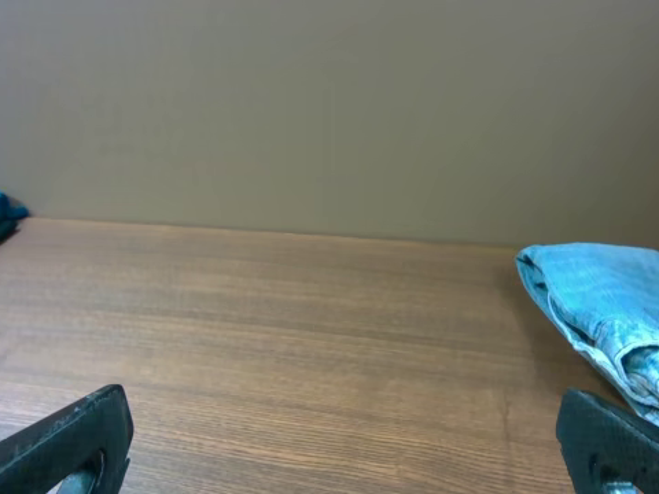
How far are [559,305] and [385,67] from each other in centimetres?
33.1

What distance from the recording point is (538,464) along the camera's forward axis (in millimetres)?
294

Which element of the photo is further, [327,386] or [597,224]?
[597,224]

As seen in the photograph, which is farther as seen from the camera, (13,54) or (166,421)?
(13,54)

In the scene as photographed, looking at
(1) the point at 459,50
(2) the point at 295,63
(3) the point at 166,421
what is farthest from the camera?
(2) the point at 295,63

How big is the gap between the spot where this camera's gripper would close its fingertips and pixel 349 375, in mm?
296

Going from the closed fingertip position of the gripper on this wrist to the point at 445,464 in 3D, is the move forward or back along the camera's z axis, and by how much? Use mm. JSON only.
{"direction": "forward", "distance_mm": 202}

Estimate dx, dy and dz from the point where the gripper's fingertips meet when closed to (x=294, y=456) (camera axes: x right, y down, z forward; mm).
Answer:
(-29, 110, 214)

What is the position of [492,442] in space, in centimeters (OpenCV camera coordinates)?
(11.7, 14.0, 31.2)

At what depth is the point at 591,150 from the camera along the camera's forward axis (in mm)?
522

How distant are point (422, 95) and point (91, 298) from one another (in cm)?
44.9

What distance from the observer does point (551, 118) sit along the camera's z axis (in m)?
0.515

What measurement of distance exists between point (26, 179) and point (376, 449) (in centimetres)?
69.0

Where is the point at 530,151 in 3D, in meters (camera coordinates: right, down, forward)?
(0.250, -0.118, 0.537)

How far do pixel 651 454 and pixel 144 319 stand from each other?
0.470 metres

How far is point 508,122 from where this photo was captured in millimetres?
527

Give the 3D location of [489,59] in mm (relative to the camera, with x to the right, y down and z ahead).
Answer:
(184, -215, 499)

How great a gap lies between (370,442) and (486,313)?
20.9 cm

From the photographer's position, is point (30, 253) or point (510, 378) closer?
point (510, 378)

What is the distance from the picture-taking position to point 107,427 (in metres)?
0.088

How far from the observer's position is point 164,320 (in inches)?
18.28

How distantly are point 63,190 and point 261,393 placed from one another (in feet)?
1.757

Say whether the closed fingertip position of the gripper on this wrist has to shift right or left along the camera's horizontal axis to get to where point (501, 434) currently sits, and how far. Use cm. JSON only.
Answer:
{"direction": "right", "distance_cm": 12.1}

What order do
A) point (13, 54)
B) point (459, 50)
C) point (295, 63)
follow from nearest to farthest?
point (459, 50)
point (295, 63)
point (13, 54)

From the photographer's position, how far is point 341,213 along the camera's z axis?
63.0cm

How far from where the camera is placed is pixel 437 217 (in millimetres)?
604

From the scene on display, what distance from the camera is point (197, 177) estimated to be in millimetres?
650
